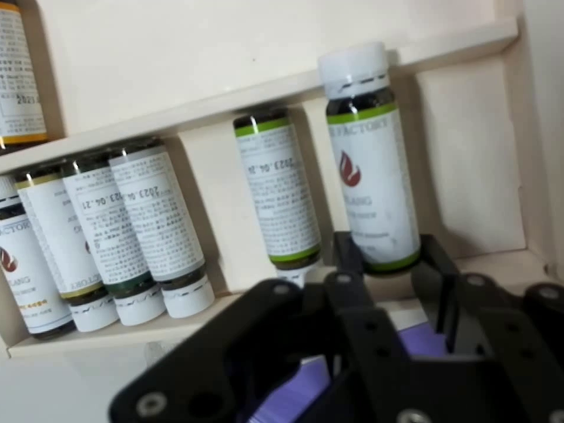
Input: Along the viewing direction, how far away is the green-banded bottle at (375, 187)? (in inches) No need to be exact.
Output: 6in
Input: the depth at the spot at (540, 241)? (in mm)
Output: 158mm
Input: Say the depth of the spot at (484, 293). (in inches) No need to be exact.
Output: 5in
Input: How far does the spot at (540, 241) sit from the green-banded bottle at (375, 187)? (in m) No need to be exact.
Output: 0.07m
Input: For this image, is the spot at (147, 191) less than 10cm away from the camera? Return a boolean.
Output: False
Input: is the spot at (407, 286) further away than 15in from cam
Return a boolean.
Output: False
